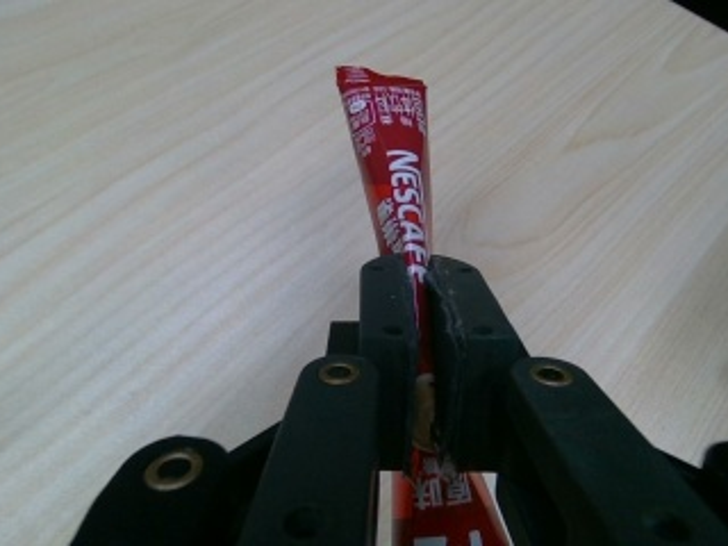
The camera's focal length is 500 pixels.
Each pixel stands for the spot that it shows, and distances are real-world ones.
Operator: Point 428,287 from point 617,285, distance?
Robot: 4.6 inches
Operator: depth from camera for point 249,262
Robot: 7.0 inches
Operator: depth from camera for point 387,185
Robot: 4.7 inches
